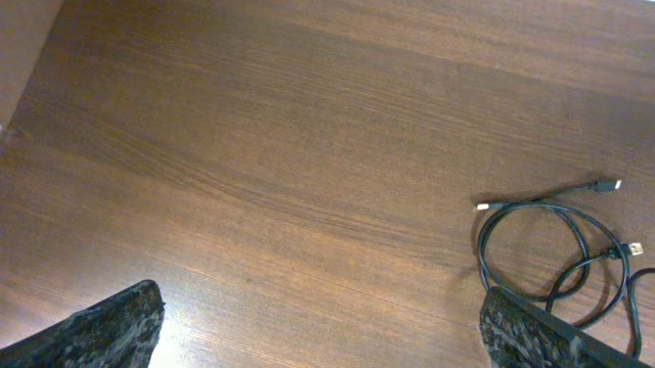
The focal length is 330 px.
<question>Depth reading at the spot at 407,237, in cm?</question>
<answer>42.3 centimeters.</answer>
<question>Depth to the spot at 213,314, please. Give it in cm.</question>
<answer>42.7 centimeters.</answer>
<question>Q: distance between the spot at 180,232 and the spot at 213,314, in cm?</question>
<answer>11.7 centimeters.</answer>
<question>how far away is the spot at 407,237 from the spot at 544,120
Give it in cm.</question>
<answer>24.0 centimeters.</answer>
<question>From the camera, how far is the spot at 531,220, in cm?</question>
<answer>41.3 centimeters.</answer>
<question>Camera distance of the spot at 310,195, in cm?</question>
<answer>44.3 centimeters.</answer>
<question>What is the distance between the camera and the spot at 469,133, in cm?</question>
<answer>44.0 centimeters.</answer>
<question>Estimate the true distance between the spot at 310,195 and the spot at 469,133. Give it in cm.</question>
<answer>22.6 centimeters.</answer>
